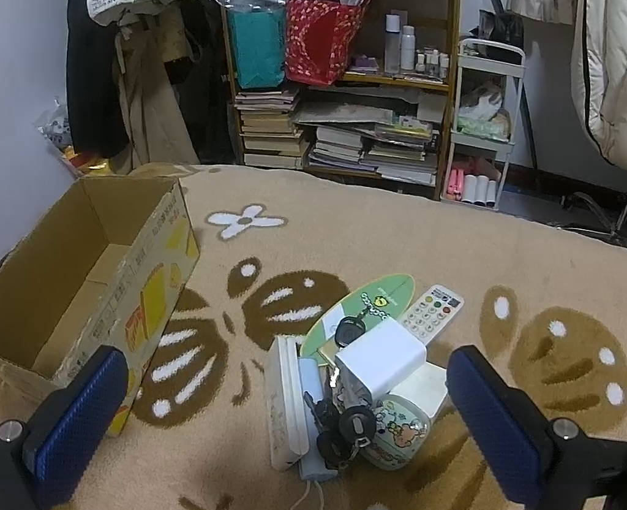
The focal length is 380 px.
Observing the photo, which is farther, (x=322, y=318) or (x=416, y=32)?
(x=416, y=32)

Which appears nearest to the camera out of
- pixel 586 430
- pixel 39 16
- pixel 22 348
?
pixel 586 430

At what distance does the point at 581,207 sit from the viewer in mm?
1152

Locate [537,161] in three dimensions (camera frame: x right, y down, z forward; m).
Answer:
(0.869, -0.347, 1.242)

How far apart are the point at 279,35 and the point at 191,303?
85.5 cm

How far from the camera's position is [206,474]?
0.860ft

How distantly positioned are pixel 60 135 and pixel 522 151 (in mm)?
1644

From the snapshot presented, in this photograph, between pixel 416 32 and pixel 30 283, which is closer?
pixel 30 283

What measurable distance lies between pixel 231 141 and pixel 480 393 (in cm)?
128.7

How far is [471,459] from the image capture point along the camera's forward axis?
262 mm

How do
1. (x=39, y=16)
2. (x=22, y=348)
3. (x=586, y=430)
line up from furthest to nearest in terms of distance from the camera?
(x=39, y=16) → (x=22, y=348) → (x=586, y=430)

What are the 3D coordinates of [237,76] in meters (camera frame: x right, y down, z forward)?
(-0.227, -0.547, 1.052)

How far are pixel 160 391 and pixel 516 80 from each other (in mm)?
1367

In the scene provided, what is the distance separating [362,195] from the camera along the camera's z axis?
1.808ft

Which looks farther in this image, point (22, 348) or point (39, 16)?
point (39, 16)

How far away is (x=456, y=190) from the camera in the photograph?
1.157m

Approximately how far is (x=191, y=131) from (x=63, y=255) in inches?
37.18

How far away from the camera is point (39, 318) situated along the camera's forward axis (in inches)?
13.00

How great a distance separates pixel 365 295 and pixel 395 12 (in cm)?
96.4

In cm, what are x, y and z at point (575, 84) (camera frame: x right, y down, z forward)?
(62.6, -38.8, 66.5)

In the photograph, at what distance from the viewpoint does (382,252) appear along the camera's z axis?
0.451m

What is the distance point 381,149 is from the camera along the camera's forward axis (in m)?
1.181

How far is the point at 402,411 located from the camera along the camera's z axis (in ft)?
0.889
